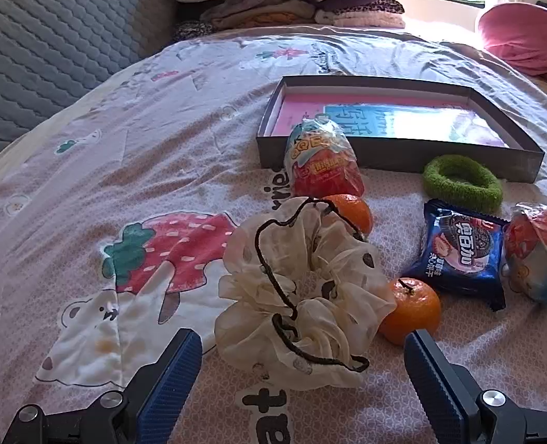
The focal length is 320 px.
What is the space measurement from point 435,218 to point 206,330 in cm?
16.3

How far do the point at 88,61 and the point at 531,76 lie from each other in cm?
127.1

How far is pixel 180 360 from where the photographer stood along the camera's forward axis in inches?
3.78

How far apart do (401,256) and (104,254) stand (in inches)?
8.64

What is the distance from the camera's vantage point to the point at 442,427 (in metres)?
0.065

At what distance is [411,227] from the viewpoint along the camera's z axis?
0.710 feet

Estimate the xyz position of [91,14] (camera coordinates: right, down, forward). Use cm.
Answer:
(-57.0, -64.0, 71.0)

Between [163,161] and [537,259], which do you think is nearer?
[537,259]

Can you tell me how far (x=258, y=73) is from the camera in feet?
1.831

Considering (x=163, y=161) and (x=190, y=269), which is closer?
(x=190, y=269)

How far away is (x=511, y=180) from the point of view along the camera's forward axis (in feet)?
0.874

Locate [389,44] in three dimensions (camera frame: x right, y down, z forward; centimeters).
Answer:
(29.1, -47.5, 71.5)

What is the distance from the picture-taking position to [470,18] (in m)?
2.128

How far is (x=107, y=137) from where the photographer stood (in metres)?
0.408

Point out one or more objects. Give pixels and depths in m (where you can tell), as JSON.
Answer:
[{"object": "shallow grey box", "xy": [415, 160], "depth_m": 0.275}, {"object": "cream scrunchie", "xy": [303, 292], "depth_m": 0.158}, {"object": "blue cookie packet", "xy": [462, 256], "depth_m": 0.171}, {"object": "green hair ring", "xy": [462, 183]}, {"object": "grey headboard", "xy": [15, 48]}]

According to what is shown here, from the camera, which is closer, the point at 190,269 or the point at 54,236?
the point at 190,269

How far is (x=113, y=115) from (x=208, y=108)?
0.591ft

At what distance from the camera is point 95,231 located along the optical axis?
0.246 m
